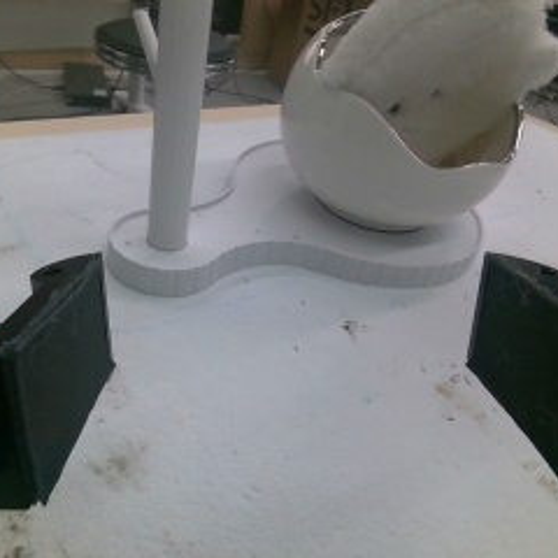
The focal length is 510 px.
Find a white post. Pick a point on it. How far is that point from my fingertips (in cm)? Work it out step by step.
Where the fingertips would meet: at (289, 312), depth ≈ 11.4 cm
White post: at (168, 159), depth ≈ 22.6 cm
Ahead = object depth - fingertip depth = 22.6 - 11.4 = 11.2 cm
Right of the fingertips ≈ -4.5 cm
Down from the fingertips ≈ -6.1 cm
Straight-line distance = sqrt(ahead^2 + right^2 + down^2) = sqrt(11.2^2 + (-4.5)^2 + (-6.1)^2) = 13.5 cm
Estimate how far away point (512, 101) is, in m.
0.285
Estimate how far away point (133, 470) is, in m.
0.170
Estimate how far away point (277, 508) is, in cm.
16.9
